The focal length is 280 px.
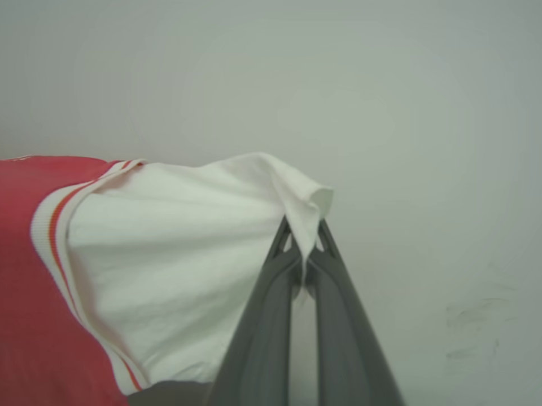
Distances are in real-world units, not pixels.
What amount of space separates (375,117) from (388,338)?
33.6 cm

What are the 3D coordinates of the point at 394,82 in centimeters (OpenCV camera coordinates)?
(12.2, -12.0, 25.8)

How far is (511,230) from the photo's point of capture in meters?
0.316

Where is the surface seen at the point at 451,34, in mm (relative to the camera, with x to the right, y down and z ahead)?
(171, -161, 239)

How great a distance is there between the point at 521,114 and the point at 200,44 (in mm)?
335

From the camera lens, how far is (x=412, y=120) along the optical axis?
271mm

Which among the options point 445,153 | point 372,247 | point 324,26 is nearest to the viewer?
point 324,26

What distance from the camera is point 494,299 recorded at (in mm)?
367

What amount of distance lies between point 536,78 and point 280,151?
10.84 inches

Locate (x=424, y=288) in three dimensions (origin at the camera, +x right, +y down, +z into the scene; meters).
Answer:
(0.215, 0.120, 0.364)

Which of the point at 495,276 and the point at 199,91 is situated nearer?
the point at 199,91

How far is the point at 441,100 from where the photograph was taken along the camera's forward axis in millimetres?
260

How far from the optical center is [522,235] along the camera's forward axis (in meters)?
0.319

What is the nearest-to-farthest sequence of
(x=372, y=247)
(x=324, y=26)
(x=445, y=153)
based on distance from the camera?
(x=324, y=26) → (x=445, y=153) → (x=372, y=247)

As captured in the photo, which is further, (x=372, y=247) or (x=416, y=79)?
(x=372, y=247)

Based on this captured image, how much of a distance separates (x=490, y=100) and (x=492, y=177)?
0.290 ft

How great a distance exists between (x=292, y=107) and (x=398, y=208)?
0.553 feet

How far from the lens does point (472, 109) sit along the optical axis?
261 millimetres

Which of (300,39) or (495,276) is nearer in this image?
(300,39)

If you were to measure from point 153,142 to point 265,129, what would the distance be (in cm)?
11.7

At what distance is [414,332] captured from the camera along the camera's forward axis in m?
0.402

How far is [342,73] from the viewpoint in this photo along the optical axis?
25.9 centimetres

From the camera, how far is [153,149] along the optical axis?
0.988 ft
